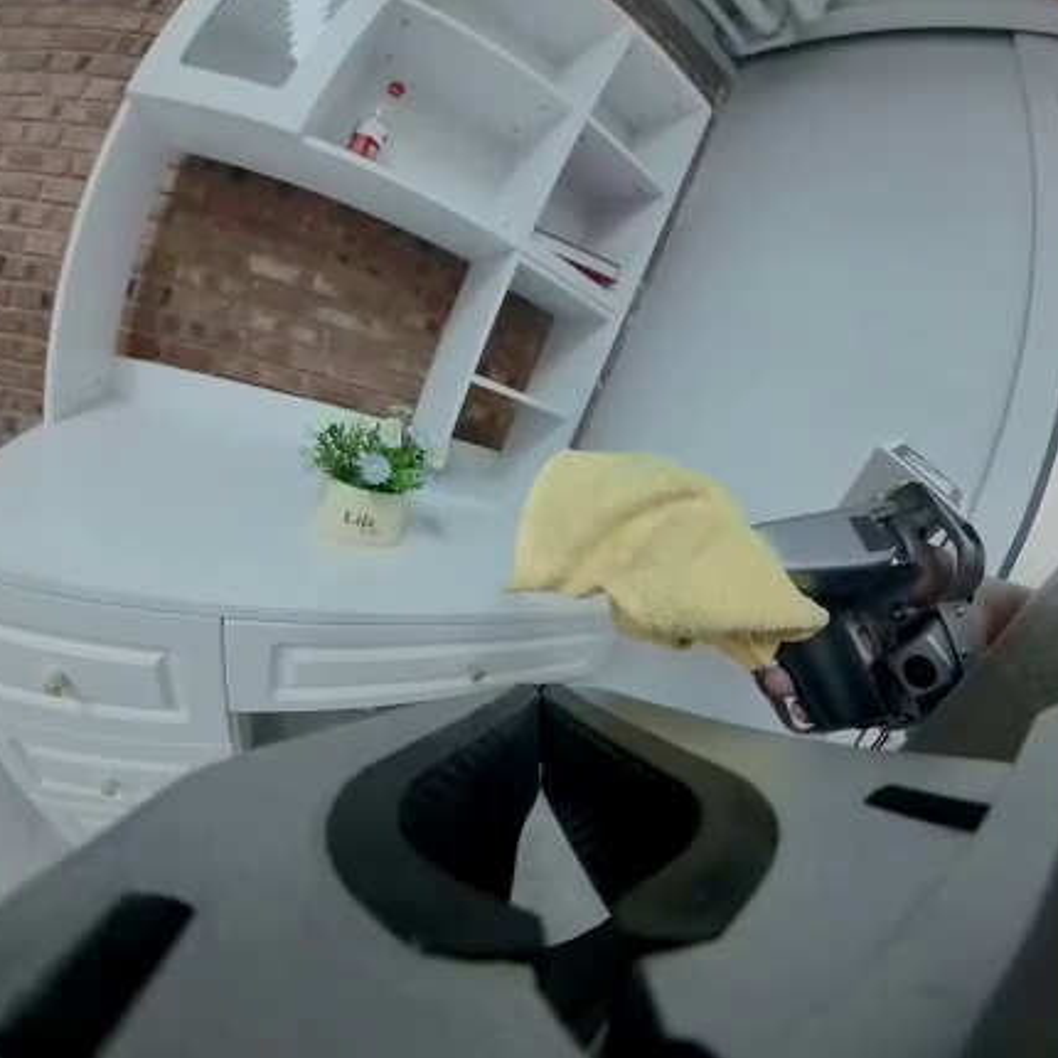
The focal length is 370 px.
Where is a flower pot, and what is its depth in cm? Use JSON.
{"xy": [362, 517], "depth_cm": 45.7}
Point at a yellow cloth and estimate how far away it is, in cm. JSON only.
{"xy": [645, 530], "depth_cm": 13.5}
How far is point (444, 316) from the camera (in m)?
0.889
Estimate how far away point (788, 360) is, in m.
0.780
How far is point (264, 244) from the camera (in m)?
0.603
